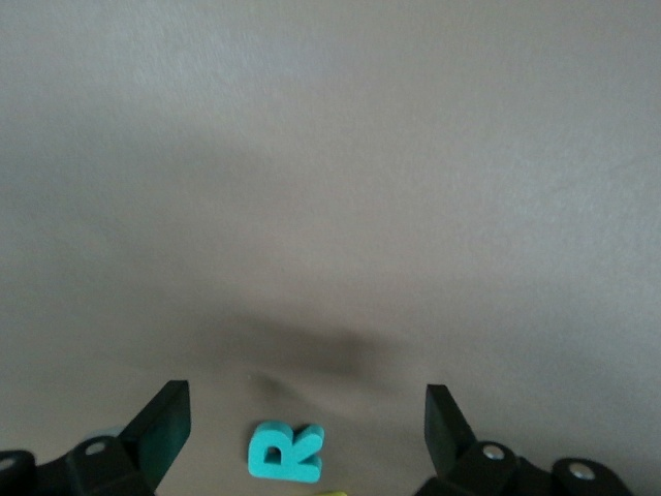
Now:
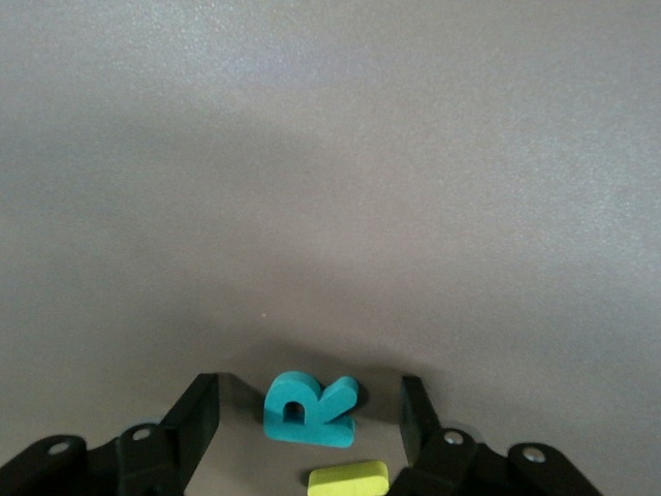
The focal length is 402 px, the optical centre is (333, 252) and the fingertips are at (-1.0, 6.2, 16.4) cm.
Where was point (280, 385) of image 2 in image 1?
[261, 433]
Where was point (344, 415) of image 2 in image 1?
[313, 457]
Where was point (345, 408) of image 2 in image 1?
[313, 451]
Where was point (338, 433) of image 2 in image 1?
[307, 471]
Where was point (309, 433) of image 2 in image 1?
[284, 471]
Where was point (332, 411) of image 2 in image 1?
[303, 453]
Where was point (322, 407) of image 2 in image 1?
[295, 450]
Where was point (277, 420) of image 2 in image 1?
[259, 460]
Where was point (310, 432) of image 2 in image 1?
[285, 470]
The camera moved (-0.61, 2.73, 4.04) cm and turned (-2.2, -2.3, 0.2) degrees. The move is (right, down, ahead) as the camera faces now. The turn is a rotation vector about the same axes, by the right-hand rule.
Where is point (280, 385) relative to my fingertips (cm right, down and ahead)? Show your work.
In image 1: (261, 433)
Lens distortion: small
Without the rotation = (261, 433) rotated by (2.2, 2.3, -0.2) degrees = (279, 414)
Disparity in y = 414 - 385 = 29 px
Pixels from centre = 414 - 252 = 162 px
Depth = (focal length · move down - pixels from centre · move ahead) / disparity = (402 · 2.73 - 162 · 4.04) / 29 = (1097.46 - 654.48) / 29 = 442.98 / 29 = 15.3 cm
Right of the camera = (x - centre x) · depth / focal length = (280 - 333) · 15.3 / 402 = -2.0 cm
Down from the camera = (y - centre y) · depth / focal length = (385 - 252) · 15.3 / 402 = 5.1 cm
From the fingertips = (right, down, depth) - fingertips = (-2.0, 5.1, 15.3) - (-1.0, 6.2, 16.4) = (-1.0, -1.1, -1.1) cm
Between the fingers? maybe
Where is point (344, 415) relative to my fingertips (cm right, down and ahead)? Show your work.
In image 1: (313, 457)
Lens distortion: small
Without the rotation = (313, 457) rotated by (2.2, 2.3, -0.2) degrees = (330, 438)
Disparity in y = 438 - 415 = 23 px
Pixels from centre = 438 - 252 = 186 px
Depth = (focal length · move down - pixels from centre · move ahead) / disparity = (402 · 2.73 - 186 · 4.04) / 23 = (1097.46 - 751.44) / 23 = 346.02 / 23 = 15.0 cm
Right of the camera = (x - centre x) · depth / focal length = (344 - 333) · 15.0 / 402 = 0.4 cm
Down from the camera = (y - centre y) · depth / focal length = (415 - 252) · 15.0 / 402 = 6.1 cm
From the fingertips = (right, down, depth) - fingertips = (0.4, 6.1, 15.0) - (-1.0, 6.2, 16.4) = (1.4, -0.1, -1.4) cm
Between the fingers? yes
